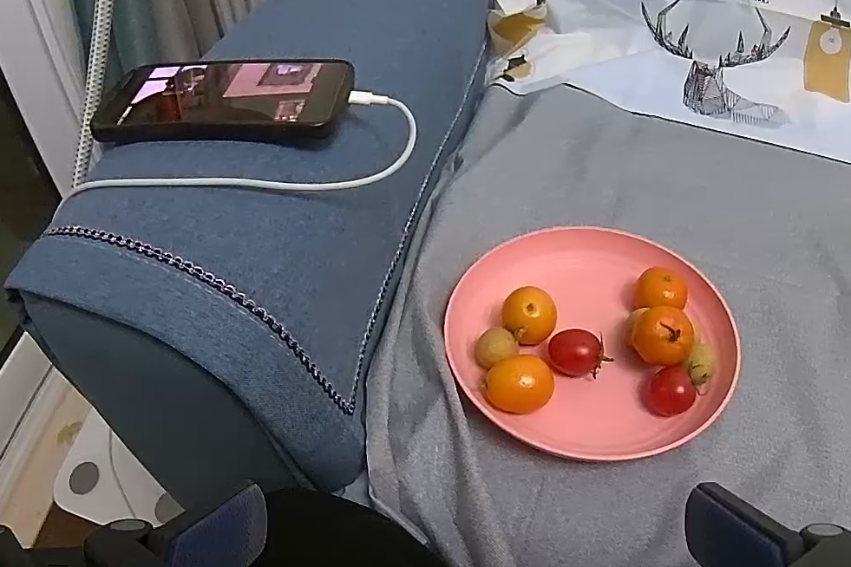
Which way must the camera pan, right or left, for the pink plate at (585, 266) to leave the frame without ever passing the middle?
left
Suppose the image is cut down the middle and the two halves trade places. Would the phone then sit in the right-hand half?
yes
